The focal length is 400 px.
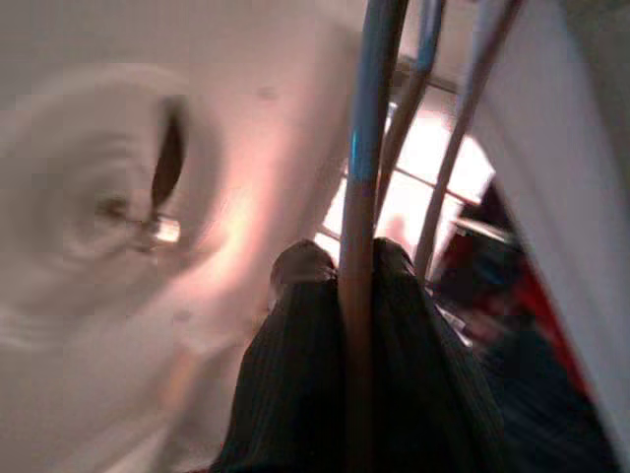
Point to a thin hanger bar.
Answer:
(363, 168)

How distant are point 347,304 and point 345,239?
12mm

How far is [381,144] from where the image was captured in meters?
0.070

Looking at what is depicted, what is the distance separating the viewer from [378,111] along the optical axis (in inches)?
2.64

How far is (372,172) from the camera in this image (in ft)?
0.232

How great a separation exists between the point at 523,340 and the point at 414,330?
0.877 m

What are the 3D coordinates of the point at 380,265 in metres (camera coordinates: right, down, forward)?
(0.013, 0.007, 0.074)

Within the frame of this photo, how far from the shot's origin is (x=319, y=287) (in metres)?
0.071

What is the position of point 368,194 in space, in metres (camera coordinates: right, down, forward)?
(0.010, -0.006, 0.071)

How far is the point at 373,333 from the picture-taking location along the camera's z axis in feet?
0.216

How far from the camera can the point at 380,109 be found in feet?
0.220

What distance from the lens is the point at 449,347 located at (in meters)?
0.061

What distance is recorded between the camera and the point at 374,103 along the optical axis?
67 mm
